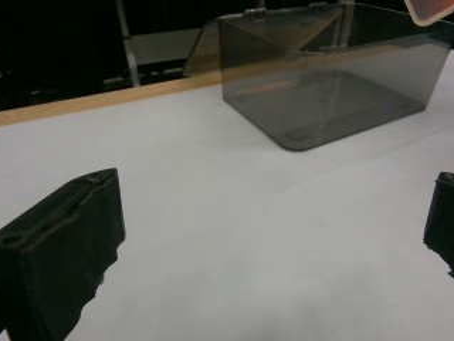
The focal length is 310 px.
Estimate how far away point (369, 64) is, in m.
0.291
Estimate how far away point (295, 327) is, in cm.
17.3
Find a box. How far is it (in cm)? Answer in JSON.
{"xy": [328, 91], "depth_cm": 28.2}
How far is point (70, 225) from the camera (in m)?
0.067
